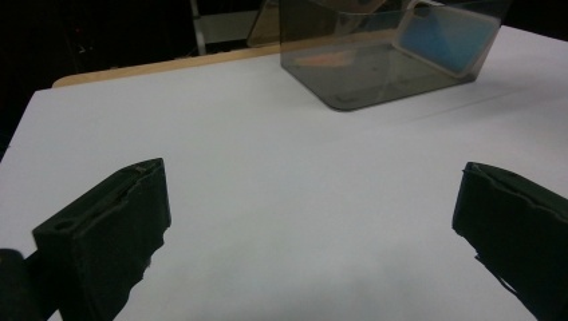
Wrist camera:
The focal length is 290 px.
<question>how far away is pixel column 281, row 248 from pixel column 339, row 209
Give it in centimetres.</question>
<answer>That's roughly 5.2 centimetres.</answer>
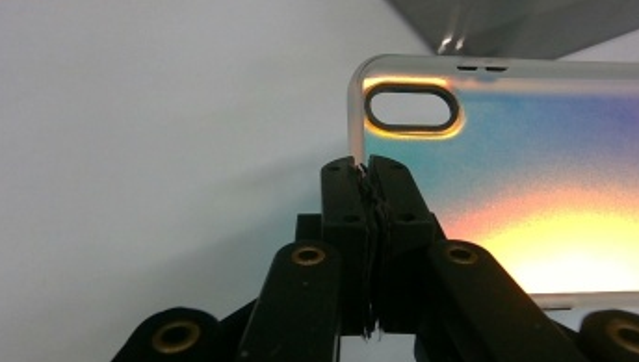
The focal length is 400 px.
<question>how far away is pixel column 528, row 45 from pixel column 34, row 71
Give it in centimetres.</question>
<answer>That's roughly 30.2 centimetres.</answer>
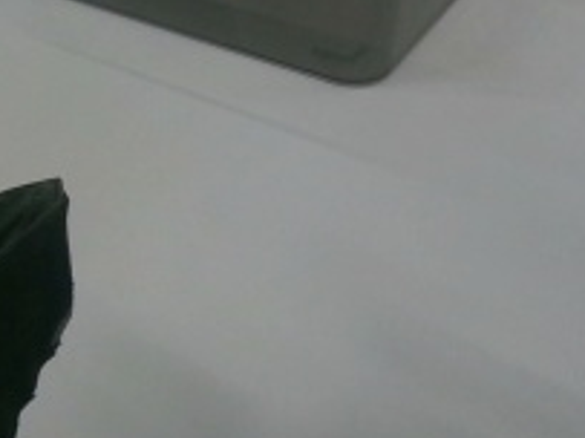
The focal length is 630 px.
<question>how far away is pixel column 231, row 321 from pixel column 491, row 304
Give it in centimetres.</question>
<answer>That's roughly 8.1 centimetres.</answer>
